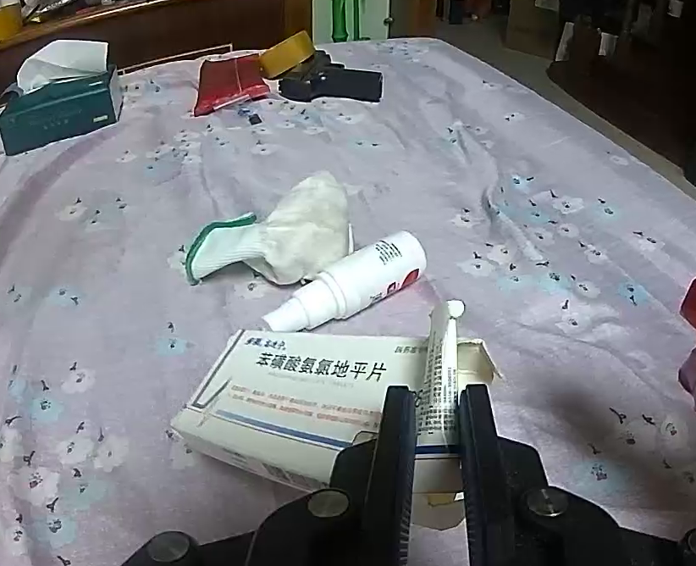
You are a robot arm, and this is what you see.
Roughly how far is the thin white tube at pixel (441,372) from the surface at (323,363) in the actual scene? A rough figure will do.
Estimated: 5 centimetres.
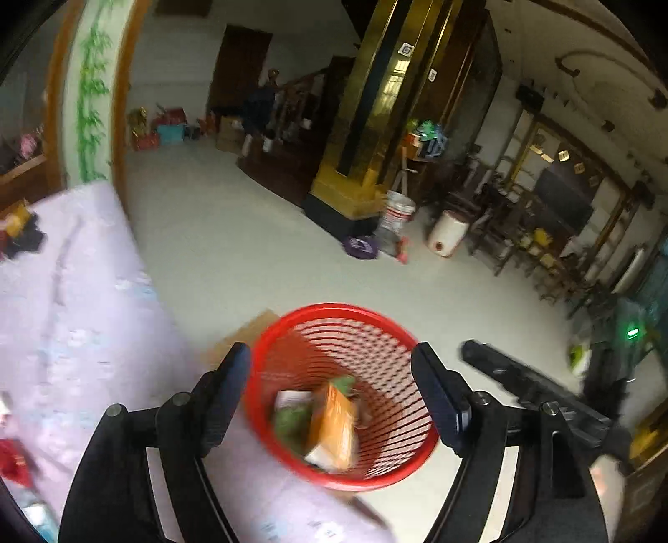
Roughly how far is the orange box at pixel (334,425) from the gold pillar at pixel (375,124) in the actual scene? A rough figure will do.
Estimated: 172 centimetres.
